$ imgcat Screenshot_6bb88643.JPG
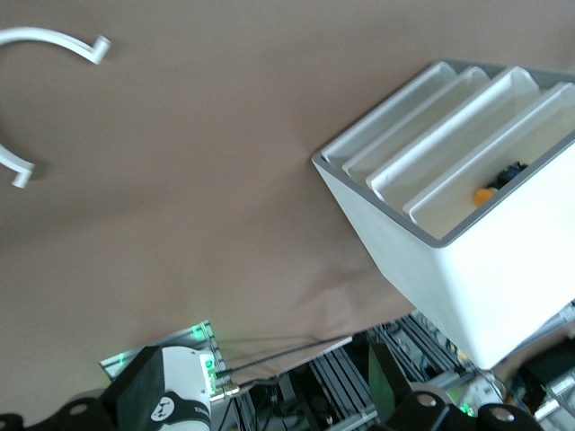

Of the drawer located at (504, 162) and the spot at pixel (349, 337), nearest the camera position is the drawer located at (504, 162).
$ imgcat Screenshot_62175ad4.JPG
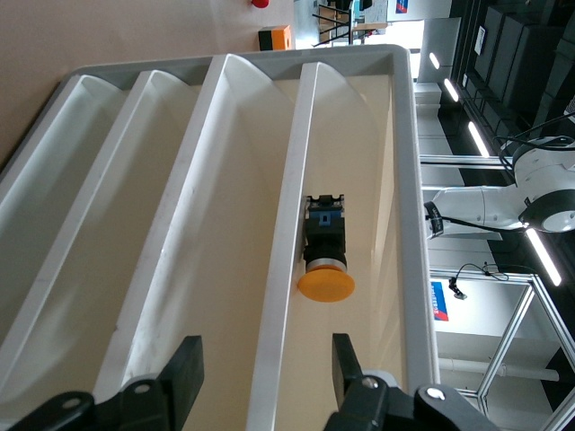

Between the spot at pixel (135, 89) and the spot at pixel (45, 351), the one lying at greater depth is the spot at pixel (135, 89).
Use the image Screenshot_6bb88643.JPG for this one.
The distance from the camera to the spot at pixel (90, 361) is 58.8 cm.
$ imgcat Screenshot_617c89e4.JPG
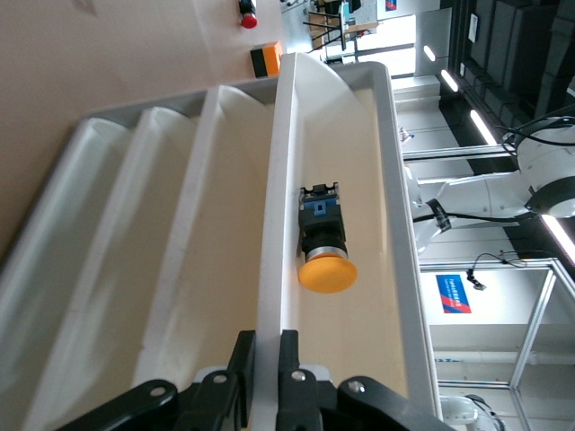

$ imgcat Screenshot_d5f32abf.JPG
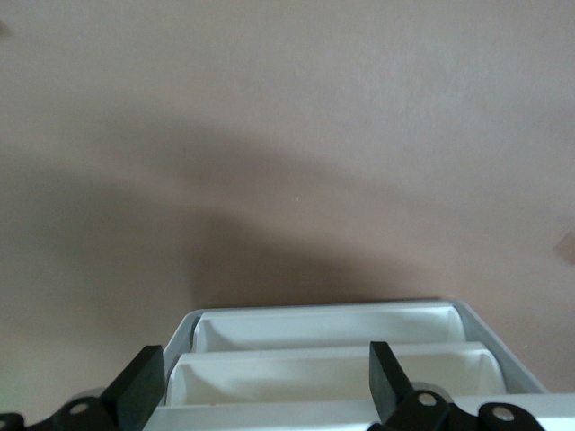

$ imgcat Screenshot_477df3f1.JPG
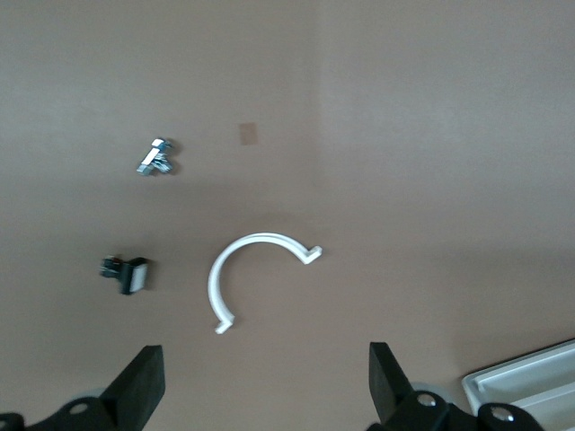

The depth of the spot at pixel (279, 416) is 57.3 cm.
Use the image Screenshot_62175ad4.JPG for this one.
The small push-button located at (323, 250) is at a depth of 23.1 cm.
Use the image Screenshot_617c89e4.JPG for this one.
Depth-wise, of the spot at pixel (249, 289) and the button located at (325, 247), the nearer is the button located at (325, 247).
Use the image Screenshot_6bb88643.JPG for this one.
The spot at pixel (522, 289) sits 45.4 cm from the camera.
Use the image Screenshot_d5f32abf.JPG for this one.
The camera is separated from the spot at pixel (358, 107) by 30.5 cm.
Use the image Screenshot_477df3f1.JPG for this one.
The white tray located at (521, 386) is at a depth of 52.8 cm.
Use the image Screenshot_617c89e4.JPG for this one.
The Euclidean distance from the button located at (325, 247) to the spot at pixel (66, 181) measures 24.5 cm.
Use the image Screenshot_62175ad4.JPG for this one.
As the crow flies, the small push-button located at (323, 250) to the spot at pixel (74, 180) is 21.0 cm.
